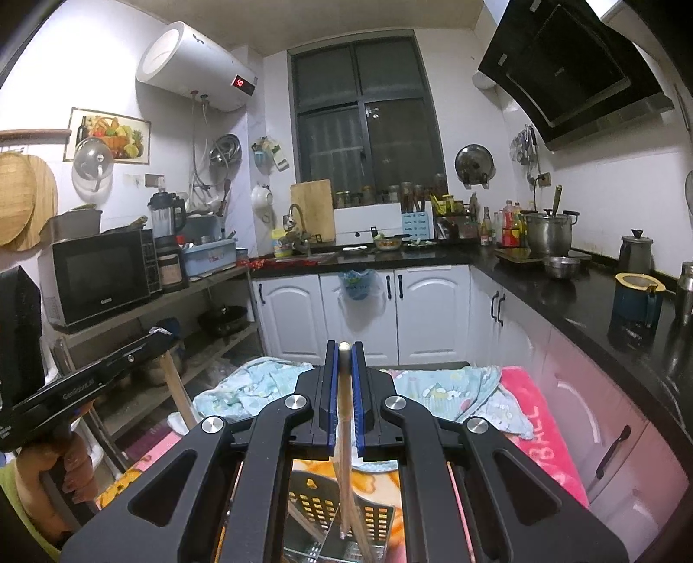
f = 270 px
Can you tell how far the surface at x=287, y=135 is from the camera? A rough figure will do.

Roughly 1.9 m.

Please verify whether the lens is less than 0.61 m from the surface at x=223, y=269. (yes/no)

no

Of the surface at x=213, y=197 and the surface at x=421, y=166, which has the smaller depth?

That's the surface at x=213, y=197.

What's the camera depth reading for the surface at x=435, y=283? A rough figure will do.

About 1.3 m from the camera.

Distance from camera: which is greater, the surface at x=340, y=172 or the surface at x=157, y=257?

The surface at x=340, y=172, it's more distant.

